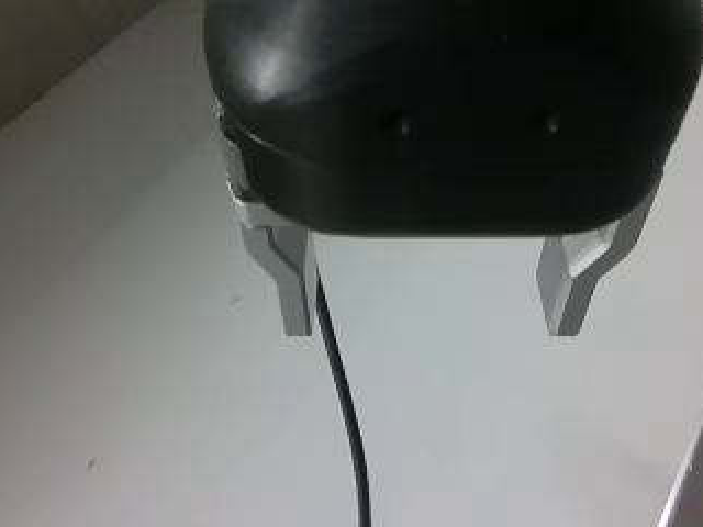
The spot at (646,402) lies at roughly 0.324 m from the camera.
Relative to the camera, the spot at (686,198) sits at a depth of 0.423 m.
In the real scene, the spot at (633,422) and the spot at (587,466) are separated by 0.033 m, point to point.
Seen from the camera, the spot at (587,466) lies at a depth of 0.312 m.
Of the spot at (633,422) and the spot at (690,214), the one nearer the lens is the spot at (633,422).
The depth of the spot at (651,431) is 0.314 m.
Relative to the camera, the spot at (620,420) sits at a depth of 0.322 m.
